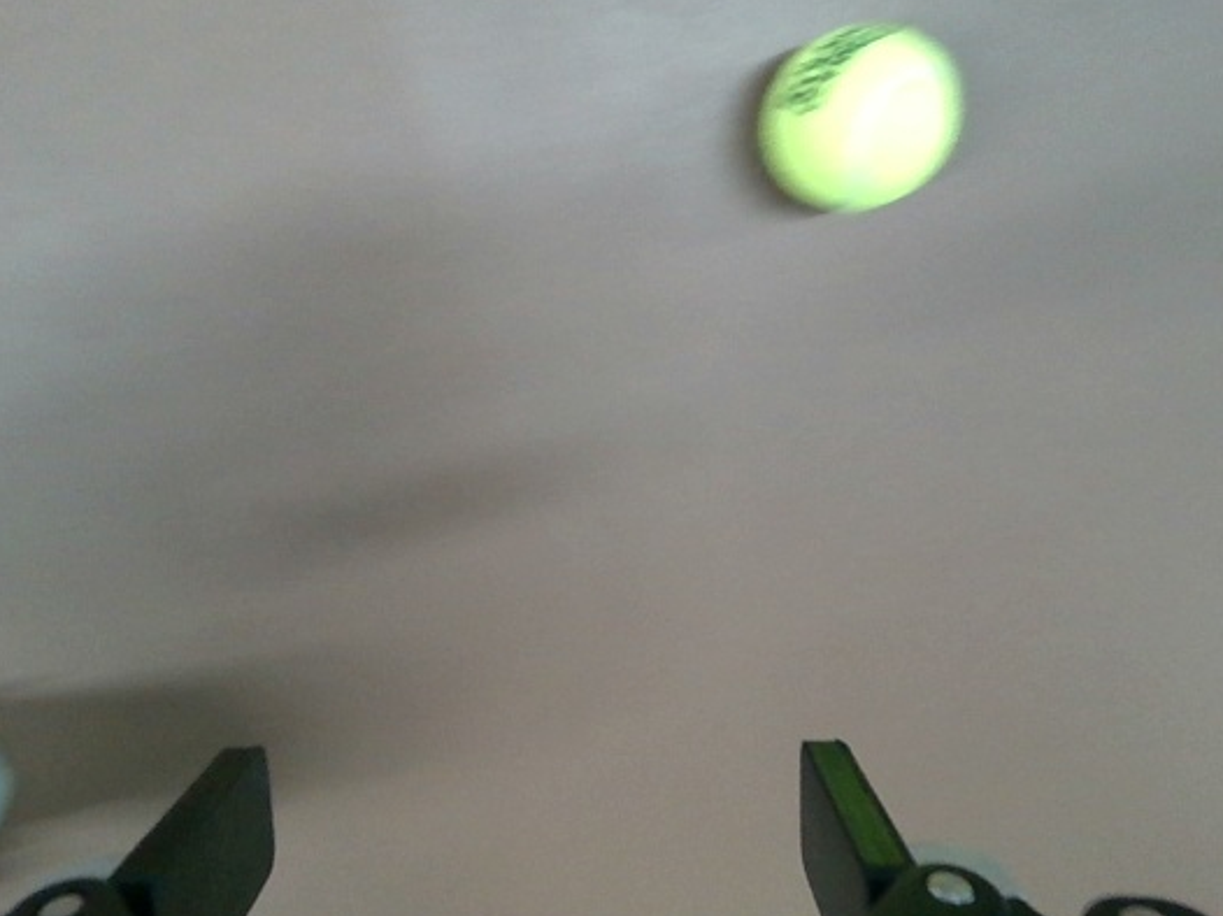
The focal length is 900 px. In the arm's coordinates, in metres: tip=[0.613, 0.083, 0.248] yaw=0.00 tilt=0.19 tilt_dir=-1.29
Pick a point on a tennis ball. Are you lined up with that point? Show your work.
Tennis ball: pixel (861, 108)
Where the gripper would land: (535, 403)
Offset right in the picture ≈ 0.119 m
Offset up in the picture ≈ 0.120 m
Picture right, in the arm's axes = (cos(yaw), sin(yaw)) = (cos(0.00), sin(0.00)) = (1.000, 0.000)
Picture up, in the arm's axes = (-sin(yaw), cos(yaw)) = (0.000, 1.000)
Move = offset right × picture right + offset up × picture up = 0.119 × (1.000, 0.000) + 0.120 × (0.000, 1.000) = (0.119, 0.120) m
Target = tip + move = (0.613, 0.083) + (0.119, 0.120) = (0.732, 0.203) m
Distance to move = √(0.119² + 0.120²) = 0.169 m
Lined up (within 0.02 m)? 0.169 ≥ 0.02, so no
